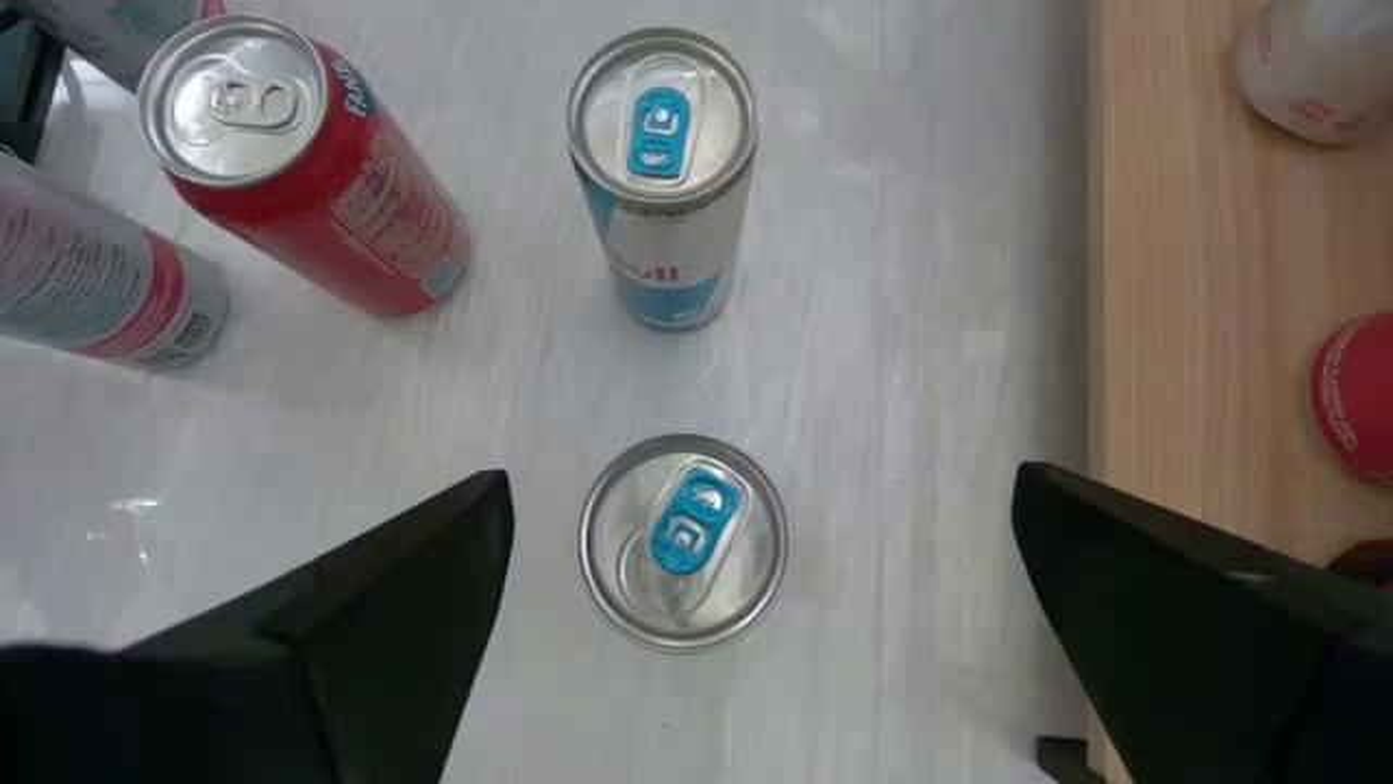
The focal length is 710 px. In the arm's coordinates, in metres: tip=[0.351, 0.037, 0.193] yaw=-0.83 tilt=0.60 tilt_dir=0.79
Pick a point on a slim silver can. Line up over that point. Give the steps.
Slim silver can: at (680, 541)
Spot straight below the gripper: (748, 534)
Error right in the image: about -0.017 m
Error up in the image: about -0.002 m
Image right, in the arm's axes = (cos(yaw), sin(yaw)) = (cos(-0.83), sin(-0.83)) = (0.675, -0.738)
Image up, in the arm's axes = (-sin(yaw), cos(yaw)) = (0.738, 0.675)
Move = error right * image right + error up * image up = -0.017 * (0.675, -0.738) + (-0.002) * (0.738, 0.675) = (-0.013, 0.011) m
New position = tip + move = (0.351, 0.037) + (-0.013, 0.011) = (0.338, 0.048) m
Length of the move = sqrt((-0.013)^2 + 0.011^2) = 0.017 m
Already lined up (within 0.02 m)? 0.017 < 0.02, so yes
